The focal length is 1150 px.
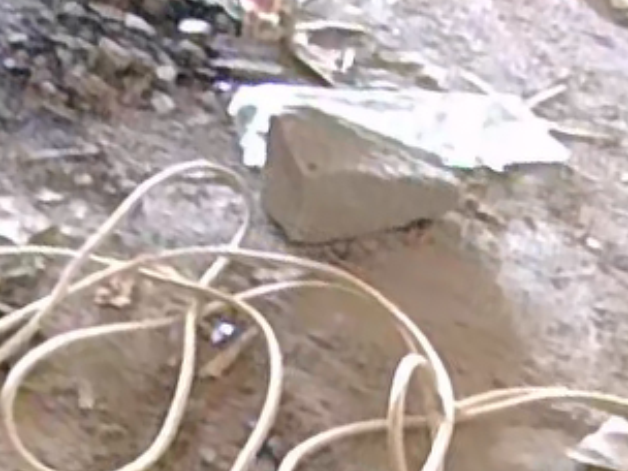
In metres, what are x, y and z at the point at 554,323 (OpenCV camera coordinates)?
(0.232, 0.085, 1.103)

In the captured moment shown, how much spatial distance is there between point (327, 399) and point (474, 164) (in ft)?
1.574

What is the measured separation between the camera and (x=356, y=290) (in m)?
1.092

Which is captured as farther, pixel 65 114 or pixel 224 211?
pixel 65 114

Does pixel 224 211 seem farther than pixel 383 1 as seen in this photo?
No

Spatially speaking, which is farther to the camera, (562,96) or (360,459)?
(562,96)

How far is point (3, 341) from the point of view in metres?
0.975

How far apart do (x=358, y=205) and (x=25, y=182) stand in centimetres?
34.9

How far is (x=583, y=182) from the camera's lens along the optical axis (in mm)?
1341

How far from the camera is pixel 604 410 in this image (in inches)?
38.92

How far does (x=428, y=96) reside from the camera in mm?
1465

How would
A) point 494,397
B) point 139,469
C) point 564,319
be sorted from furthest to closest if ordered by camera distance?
1. point 564,319
2. point 494,397
3. point 139,469

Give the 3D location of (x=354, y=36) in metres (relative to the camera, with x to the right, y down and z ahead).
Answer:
(0.057, -0.282, 1.610)

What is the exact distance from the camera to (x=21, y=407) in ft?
3.008

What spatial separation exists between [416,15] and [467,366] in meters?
0.824

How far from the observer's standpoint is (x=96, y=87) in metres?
1.375

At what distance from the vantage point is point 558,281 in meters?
1.159

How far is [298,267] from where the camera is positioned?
1.116 m

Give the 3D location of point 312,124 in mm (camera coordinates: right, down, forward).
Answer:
(-1, -111, 1143)

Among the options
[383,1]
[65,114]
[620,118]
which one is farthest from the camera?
[383,1]

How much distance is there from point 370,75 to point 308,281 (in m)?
0.493

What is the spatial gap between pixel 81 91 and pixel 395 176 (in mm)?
436

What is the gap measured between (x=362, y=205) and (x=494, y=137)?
32.1 cm
